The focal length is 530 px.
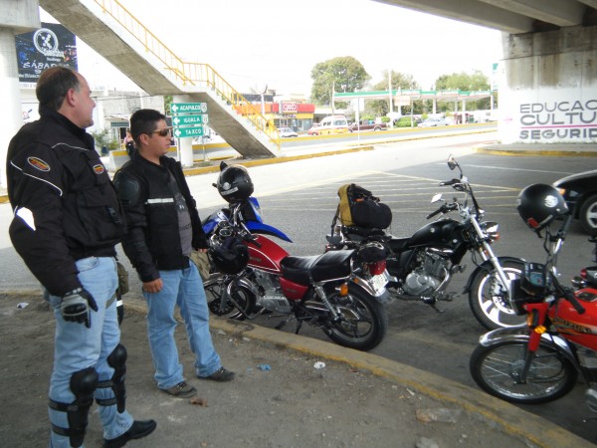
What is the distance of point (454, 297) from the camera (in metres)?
5.33

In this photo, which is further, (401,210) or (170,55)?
(170,55)

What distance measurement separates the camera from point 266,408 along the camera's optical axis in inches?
129

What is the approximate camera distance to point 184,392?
3412mm

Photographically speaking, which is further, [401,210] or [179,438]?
[401,210]

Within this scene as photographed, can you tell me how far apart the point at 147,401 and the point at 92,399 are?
0.80 metres

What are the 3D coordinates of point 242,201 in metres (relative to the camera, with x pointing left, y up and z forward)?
(0.51, 0.20, 4.78)

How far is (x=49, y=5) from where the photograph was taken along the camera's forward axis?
1700cm

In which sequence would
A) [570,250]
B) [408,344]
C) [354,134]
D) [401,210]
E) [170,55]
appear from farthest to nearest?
[354,134]
[170,55]
[401,210]
[570,250]
[408,344]

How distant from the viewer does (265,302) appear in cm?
466

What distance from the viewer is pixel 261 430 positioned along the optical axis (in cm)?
302

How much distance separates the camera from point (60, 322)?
2.52m

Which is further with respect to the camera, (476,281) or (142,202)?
(476,281)

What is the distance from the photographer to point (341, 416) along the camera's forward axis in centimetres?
316

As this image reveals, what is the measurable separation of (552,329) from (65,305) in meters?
2.80

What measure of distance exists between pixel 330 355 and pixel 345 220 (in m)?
1.45

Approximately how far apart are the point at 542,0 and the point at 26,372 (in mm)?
17898

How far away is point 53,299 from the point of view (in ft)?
8.30

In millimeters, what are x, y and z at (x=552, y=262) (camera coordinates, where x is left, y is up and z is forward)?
(-1592, -240, 3314)

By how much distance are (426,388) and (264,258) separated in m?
1.89

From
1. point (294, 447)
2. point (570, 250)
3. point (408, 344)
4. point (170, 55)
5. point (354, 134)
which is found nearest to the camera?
point (294, 447)

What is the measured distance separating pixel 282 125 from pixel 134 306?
71.9 meters

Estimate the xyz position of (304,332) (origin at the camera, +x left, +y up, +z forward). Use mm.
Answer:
(-61, -1016, 4980)
